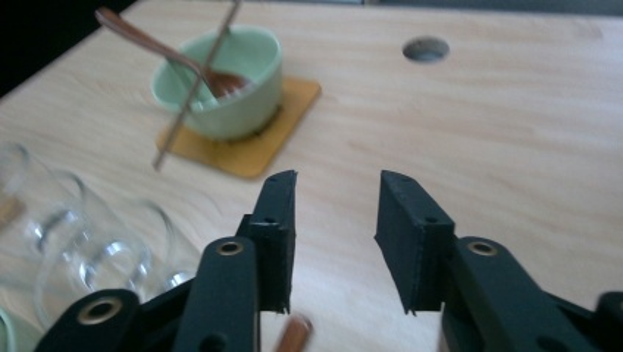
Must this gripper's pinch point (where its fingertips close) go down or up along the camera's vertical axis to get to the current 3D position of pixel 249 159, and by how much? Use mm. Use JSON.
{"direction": "up", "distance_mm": 22}

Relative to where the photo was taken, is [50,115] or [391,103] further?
[50,115]

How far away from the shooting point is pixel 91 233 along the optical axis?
0.260m

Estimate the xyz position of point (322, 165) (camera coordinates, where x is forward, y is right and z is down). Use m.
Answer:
(0.282, 0.011, -0.009)

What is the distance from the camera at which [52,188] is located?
0.328m

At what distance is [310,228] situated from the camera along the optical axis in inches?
9.74

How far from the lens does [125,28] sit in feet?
0.982

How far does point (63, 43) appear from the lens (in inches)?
45.81

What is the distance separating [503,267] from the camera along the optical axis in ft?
0.204

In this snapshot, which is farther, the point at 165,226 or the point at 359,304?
the point at 165,226

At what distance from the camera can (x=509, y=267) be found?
6.2 cm

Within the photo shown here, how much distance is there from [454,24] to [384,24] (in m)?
0.082

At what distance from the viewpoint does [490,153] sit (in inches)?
10.13

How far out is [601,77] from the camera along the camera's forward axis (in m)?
0.283

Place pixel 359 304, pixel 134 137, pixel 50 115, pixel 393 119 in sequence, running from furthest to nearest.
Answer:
pixel 50 115
pixel 134 137
pixel 393 119
pixel 359 304

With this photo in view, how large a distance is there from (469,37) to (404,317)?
0.310 m

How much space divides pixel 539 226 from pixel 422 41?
24.2 centimetres

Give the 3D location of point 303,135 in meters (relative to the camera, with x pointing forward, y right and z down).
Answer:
(0.308, -0.007, -0.039)

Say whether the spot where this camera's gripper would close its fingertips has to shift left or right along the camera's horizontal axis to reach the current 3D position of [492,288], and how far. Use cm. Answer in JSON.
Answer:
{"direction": "right", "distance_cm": 2.4}

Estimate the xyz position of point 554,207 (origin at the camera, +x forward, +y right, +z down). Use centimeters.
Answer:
(22.1, 17.0, 2.2)

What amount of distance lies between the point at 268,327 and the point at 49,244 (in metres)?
0.214

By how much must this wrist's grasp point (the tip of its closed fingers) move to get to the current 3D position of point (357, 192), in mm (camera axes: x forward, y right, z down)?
(146, 29, 7)

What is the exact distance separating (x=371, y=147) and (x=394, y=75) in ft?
0.338

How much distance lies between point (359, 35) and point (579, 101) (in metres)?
0.237

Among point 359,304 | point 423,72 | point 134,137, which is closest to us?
point 359,304

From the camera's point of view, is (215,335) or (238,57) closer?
(215,335)

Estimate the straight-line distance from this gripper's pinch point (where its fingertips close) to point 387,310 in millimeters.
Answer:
126
